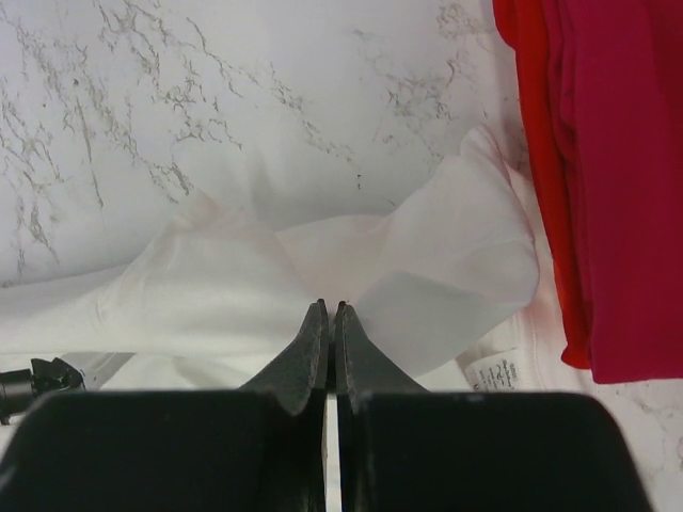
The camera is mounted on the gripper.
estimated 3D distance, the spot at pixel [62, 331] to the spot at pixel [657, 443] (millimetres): 365
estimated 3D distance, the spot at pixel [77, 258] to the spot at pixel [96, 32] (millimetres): 172
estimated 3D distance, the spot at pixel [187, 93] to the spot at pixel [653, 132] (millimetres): 267
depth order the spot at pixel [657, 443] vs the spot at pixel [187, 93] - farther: spot at pixel [187, 93]
